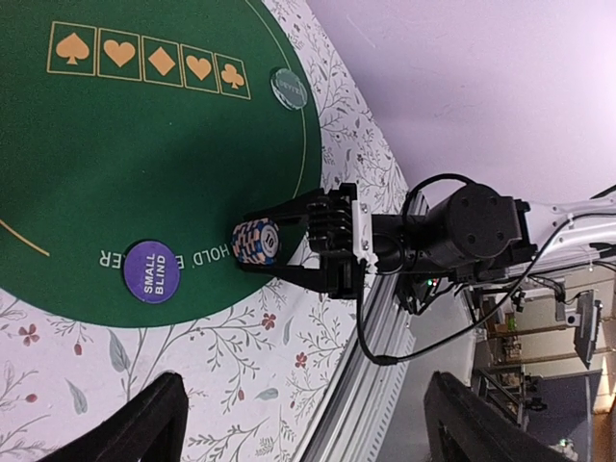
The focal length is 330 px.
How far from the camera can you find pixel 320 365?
0.352m

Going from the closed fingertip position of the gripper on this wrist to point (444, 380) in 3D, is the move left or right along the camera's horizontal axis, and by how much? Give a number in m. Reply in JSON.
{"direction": "right", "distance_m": 0.040}

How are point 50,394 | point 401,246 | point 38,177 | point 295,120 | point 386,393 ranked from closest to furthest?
point 50,394 → point 38,177 → point 401,246 → point 295,120 → point 386,393

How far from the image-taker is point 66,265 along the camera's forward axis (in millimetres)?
180

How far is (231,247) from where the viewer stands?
0.962ft

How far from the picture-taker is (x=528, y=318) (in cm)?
314.9

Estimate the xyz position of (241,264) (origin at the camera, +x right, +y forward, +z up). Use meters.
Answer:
(-0.058, 0.292, -0.034)

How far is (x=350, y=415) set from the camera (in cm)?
37.3

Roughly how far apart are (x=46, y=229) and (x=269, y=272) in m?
0.181

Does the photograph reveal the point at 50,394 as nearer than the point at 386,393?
Yes

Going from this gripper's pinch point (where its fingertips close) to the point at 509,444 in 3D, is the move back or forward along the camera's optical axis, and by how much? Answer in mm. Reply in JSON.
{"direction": "back", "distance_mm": 43}

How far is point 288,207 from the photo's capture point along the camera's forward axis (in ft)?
0.908

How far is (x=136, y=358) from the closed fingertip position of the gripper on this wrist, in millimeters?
171

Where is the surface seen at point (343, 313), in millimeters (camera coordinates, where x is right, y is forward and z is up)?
(48, 406, -110)

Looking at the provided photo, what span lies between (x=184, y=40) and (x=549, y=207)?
423mm

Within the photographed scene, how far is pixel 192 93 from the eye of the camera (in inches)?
11.46

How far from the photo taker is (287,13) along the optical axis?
0.467m

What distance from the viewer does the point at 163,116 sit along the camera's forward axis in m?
0.261

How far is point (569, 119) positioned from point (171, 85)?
0.709 meters

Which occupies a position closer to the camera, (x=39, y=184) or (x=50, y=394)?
(x=50, y=394)

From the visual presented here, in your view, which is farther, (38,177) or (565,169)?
(565,169)

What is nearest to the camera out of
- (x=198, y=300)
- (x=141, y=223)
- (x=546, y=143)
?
(x=141, y=223)

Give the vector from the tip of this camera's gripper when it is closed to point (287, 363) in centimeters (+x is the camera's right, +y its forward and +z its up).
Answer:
(-1.9, 22.3, -8.8)

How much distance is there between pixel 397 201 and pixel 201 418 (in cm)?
51.2

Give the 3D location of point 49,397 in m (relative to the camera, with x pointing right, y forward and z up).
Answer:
(-0.166, 0.148, -0.110)

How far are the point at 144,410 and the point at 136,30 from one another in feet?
1.051

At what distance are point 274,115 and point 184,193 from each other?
0.171 m
